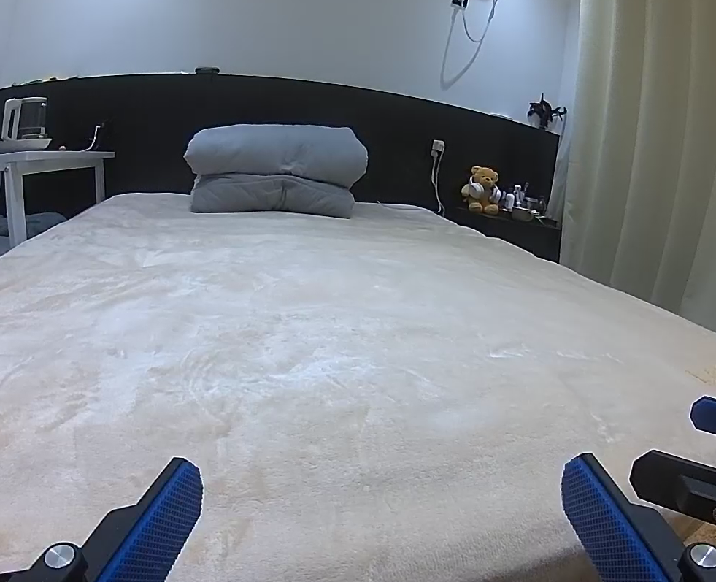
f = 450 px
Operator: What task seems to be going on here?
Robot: Possibly making or tidying a bed
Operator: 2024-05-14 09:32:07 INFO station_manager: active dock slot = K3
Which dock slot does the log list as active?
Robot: Slot K3
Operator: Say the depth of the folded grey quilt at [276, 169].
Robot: Approximately 1.6 metres.
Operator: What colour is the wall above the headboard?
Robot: The wall above the headboard is white.
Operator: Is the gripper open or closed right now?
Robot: The gripper is open.
